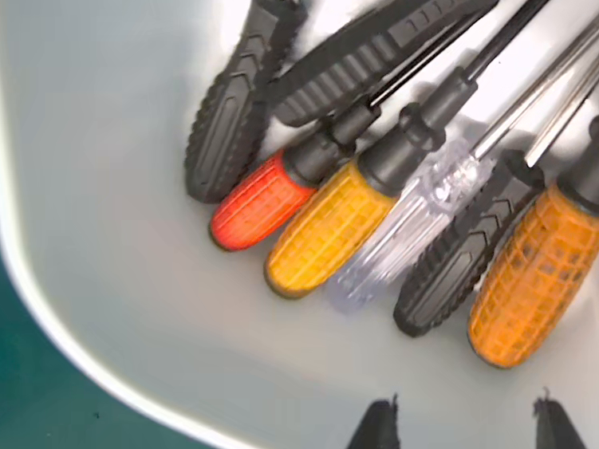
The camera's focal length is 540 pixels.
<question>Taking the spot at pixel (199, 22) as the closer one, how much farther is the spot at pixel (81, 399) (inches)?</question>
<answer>5.3</answer>
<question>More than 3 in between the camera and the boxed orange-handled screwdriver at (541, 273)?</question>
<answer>yep</answer>
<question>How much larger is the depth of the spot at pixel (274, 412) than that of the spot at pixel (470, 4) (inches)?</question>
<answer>1.3</answer>
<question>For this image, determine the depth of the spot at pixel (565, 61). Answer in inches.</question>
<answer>5.4</answer>
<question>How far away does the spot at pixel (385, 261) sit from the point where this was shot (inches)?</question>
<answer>7.2</answer>
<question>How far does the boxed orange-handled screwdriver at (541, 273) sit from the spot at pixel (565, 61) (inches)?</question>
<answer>2.3</answer>
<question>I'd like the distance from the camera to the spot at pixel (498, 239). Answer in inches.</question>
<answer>6.2</answer>
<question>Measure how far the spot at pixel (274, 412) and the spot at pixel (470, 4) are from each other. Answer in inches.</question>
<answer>4.7</answer>
